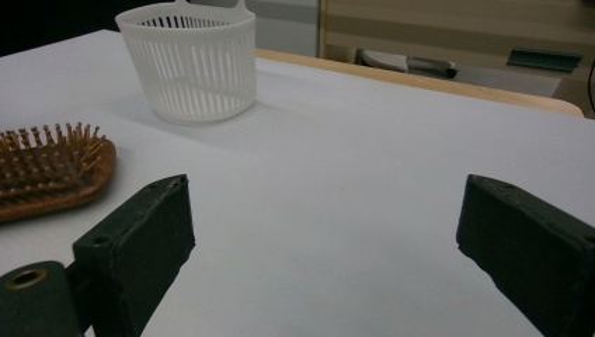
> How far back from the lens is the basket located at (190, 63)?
Approximately 27.4 cm.
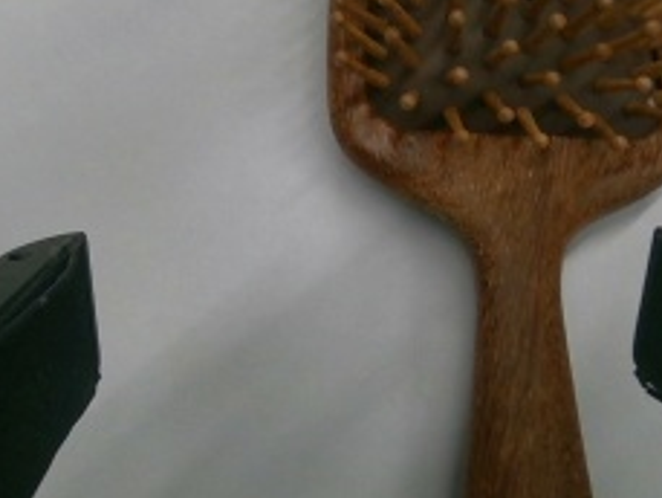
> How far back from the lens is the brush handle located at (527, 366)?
Approximately 12.4 cm.
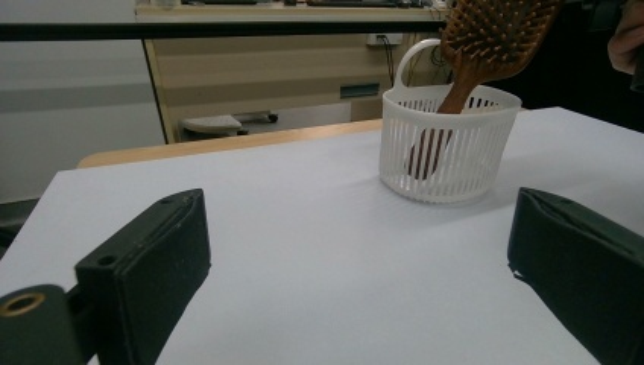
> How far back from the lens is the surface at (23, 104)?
Approximately 110.3 cm.
